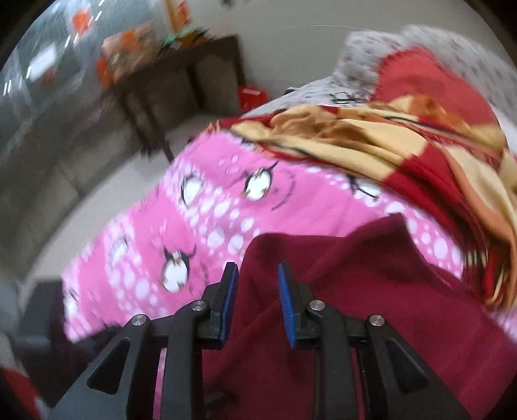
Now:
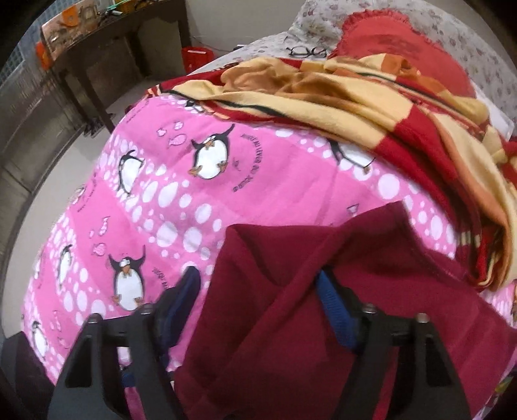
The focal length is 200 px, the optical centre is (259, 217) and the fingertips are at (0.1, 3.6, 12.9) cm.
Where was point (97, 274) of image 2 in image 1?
[150, 261]
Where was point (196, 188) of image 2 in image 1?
[243, 206]
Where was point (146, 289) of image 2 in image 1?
[190, 276]
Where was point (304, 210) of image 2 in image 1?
[322, 225]
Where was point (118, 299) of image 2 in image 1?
[163, 281]
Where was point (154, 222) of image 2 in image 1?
[207, 228]
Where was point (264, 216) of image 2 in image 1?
[291, 228]
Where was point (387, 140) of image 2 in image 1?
[396, 174]
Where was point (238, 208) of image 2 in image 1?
[274, 221]
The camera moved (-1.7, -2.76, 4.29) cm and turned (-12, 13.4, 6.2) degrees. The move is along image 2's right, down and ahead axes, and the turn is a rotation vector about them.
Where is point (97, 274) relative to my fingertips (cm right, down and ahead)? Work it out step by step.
In image 1: (150, 261)
Lens distortion: too large to triangulate
Depth by eye ≈ 13.6 cm
Right of the camera ≈ -15.2 cm
Down from the camera ≈ 5.4 cm
From the fingertips = (right, down, depth) − fingertips = (-15.2, 5.4, 13.6) − (0.1, 3.6, 12.9) = (-15.3, 1.8, 0.7) cm
Is that point where the fingertips would close? no
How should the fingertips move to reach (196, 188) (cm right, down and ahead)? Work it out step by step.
In image 1: (243, 206)
Lens distortion: small
Without the rotation = (243, 206) rotated by (12, -13.4, -6.2) degrees = (189, 166)
Disparity in y = 166 − 188 = -22 px
Pixels from centre = 166 − 217 = -51 px
Depth = (focal length × move down − pixels from centre × move ahead) ÷ disparity = (200 × (-2.76) − (-51) × 4.29) ÷ (-22) = (-552 − (-218.79)) ÷ (-22) = -333.21 ÷ (-22) = 15.1 cm
Right of the camera ≈ -5.0 cm
Down from the camera ≈ -2.2 cm
From the fingertips = (right, down, depth) − fingertips = (-5.0, -2.2, 15.1) − (0.1, 3.6, 12.9) = (-5.1, -5.8, 2.2) cm
Is that point where the fingertips would close? no
